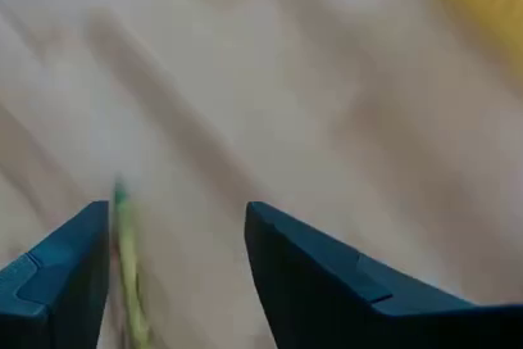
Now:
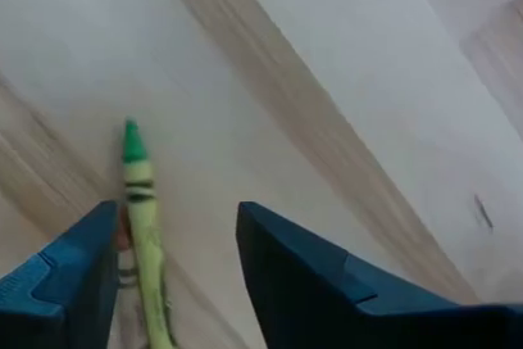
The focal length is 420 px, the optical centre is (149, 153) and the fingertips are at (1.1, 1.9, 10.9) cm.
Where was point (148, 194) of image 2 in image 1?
[130, 222]
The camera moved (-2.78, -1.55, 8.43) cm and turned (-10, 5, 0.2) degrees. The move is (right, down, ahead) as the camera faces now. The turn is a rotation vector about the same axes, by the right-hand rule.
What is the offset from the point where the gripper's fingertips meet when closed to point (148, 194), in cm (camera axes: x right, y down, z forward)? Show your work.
Match in image 1: (130, 222)
Lens distortion: small
With the camera's turn undone = (130, 222) rotated by (10, -5, -0.2) degrees = (94, 148)
Shift in x = 94 - 148 = -54 px
Pixels from centre = 94 - 149 = -55 px
Depth = (focal length * move right - pixels from centre * move ahead) / shift = (420 * (-2.78) - (-55) * 8.43) / (-54) = (-1167.6 - (-463.65)) / (-54) = -703.95 / (-54) = 13.0 cm
Right of the camera = (x - centre x) * depth / focal length = (148 - 149) * 13.0 / 420 = 0.0 cm
Down from the camera = (y - centre y) * depth / focal length = (194 - 153) * 13.0 / 420 = 1.3 cm
Offset = (right, down, depth) - fingertips = (0.0, 1.3, 13.0) - (1.1, 1.9, 10.9) = (-1.1, -0.6, 2.1) cm
If I closed now, would that point be between the fingertips? no
